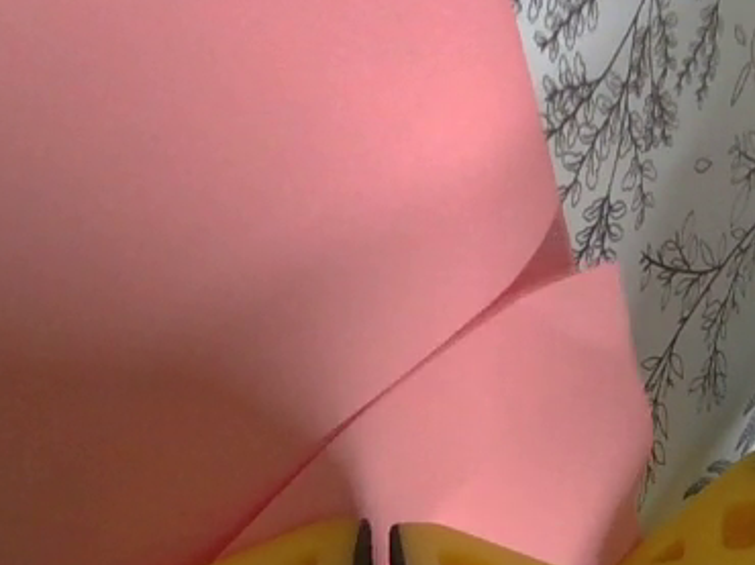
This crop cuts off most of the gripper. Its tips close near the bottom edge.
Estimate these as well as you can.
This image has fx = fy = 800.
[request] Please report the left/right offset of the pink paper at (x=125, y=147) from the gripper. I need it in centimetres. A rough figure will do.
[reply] Just about 2 centimetres left.
